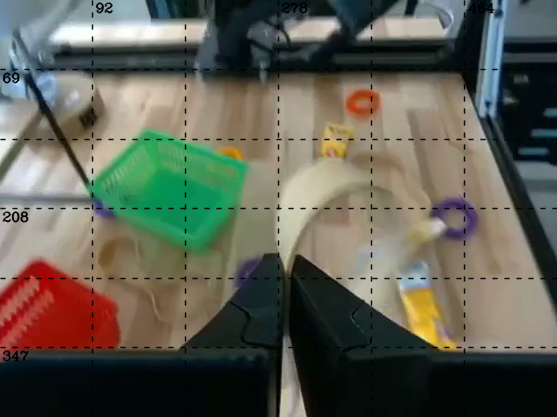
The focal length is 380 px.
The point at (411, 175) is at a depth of 48 cm.
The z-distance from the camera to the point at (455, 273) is 40 cm.
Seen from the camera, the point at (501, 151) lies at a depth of 51 cm.
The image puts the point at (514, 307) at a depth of 38 cm.
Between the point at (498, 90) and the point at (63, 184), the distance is 61 cm.
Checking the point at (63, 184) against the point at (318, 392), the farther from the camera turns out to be the point at (63, 184).
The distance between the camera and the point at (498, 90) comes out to 55 cm.
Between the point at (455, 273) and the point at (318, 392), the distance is 37 cm.
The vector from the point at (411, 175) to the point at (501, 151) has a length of 13 cm.
